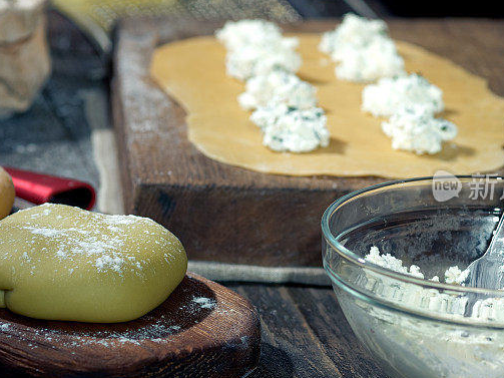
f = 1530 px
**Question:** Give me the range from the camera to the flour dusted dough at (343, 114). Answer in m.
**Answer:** 0.902 m

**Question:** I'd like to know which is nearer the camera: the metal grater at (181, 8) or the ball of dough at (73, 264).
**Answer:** the ball of dough

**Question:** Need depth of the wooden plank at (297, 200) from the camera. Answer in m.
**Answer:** 0.808 m

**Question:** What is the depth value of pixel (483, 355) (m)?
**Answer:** 0.665 m

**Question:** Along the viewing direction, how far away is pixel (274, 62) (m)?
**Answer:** 0.938 m

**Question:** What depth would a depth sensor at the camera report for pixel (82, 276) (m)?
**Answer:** 0.682 m

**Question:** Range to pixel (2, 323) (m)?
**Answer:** 0.687 m

